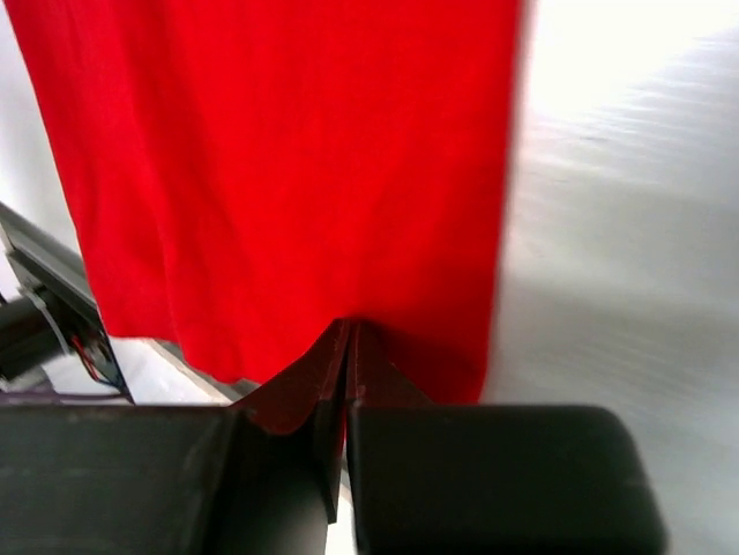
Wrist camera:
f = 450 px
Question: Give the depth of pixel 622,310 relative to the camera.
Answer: 0.095 metres

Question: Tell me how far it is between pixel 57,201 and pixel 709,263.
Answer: 0.361 metres

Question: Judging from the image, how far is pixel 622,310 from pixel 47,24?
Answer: 0.243 metres

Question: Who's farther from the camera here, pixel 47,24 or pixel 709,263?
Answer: pixel 47,24

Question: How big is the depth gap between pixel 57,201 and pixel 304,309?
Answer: 0.147 metres

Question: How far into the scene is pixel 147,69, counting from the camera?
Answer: 0.162 metres

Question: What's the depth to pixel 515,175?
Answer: 0.097 metres

